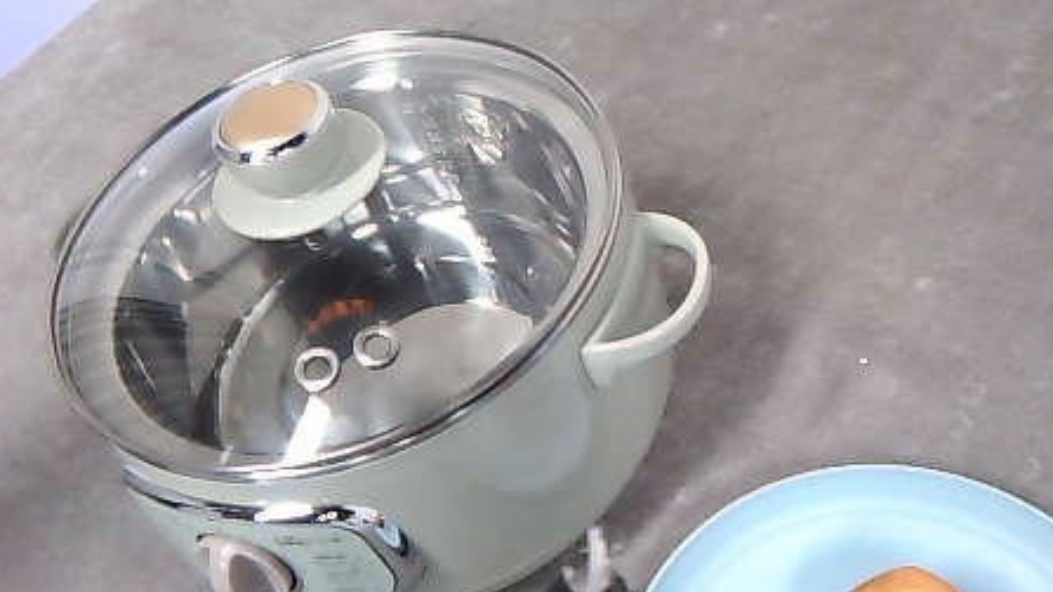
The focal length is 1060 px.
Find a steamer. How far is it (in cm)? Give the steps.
Pixel: (526, 465)
Edges: (150, 508), (614, 142)
Span in pixels = sqrt((614 - 150)^2 + (508 - 142)^2) = 591 px
Physical span: about 22.9 cm
Depth = focal length * physical span / span in pixels = 1060 * 22.9 / 591 = 41.1 cm
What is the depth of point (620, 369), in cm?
39.7
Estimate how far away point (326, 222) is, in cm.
39.2
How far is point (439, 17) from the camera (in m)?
0.74
